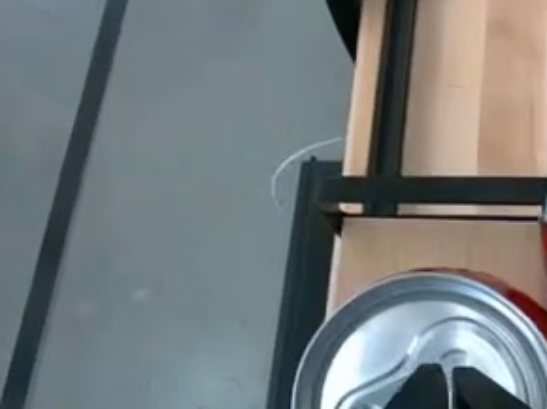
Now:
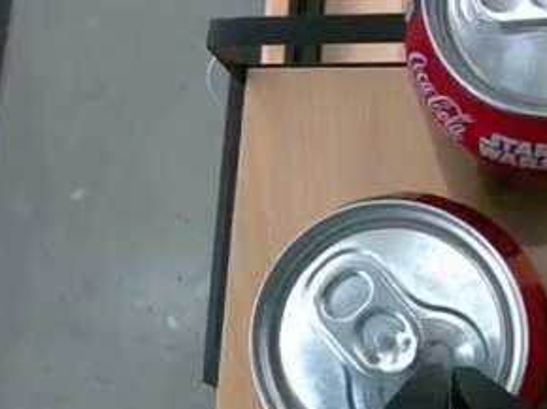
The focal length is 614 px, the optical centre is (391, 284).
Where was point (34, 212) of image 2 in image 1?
[100, 308]
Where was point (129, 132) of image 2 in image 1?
[195, 236]
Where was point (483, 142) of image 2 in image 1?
out of view
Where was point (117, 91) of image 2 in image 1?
[187, 197]
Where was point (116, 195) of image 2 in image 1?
[177, 295]
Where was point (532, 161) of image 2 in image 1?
out of view
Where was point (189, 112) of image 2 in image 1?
[253, 218]
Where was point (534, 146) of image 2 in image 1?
out of view
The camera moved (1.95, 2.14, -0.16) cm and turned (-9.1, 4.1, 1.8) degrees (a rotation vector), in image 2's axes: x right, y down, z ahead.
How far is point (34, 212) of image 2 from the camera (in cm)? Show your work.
Match in image 1: (100, 308)
Lens distortion: small
With the camera's turn undone = (100, 308) rotated by (9.1, -4.1, -1.8) degrees = (42, 219)
Shift in x = 42 − 34 = 8 px, too small to triangulate
Depth by eye ≈ 138.7 cm
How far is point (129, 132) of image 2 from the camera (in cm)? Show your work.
Match in image 1: (195, 236)
Lens distortion: small
With the camera's turn undone = (195, 236) rotated by (9.1, -4.1, -1.8) degrees = (137, 140)
Shift in x = 137 − 129 = 8 px, too small to triangulate
Depth by eye ≈ 136.4 cm
